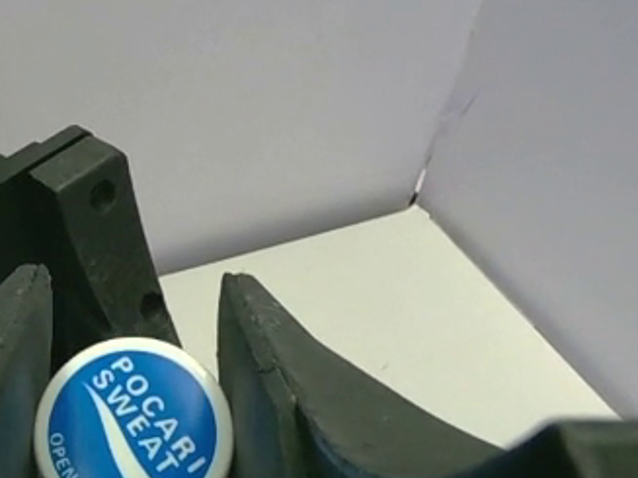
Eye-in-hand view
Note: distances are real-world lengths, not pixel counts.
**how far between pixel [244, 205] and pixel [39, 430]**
As the crow flies, pixel [244, 205] to pixel [39, 430] is 82 cm.

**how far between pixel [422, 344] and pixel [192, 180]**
As the crow flies, pixel [422, 344] to pixel [192, 180] is 30 cm.

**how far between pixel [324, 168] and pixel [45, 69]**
As the crow flies, pixel [324, 168] to pixel [45, 69] is 38 cm.

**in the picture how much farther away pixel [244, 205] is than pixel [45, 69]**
The difference in camera distance, pixel [244, 205] minus pixel [45, 69], is 26 cm.

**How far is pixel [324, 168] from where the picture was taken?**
The distance between the lens and pixel [324, 168] is 97 cm.

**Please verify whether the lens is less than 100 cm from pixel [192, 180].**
yes

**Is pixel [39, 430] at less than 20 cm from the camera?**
yes

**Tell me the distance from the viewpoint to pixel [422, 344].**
The distance from the camera to pixel [422, 344] is 93 cm.

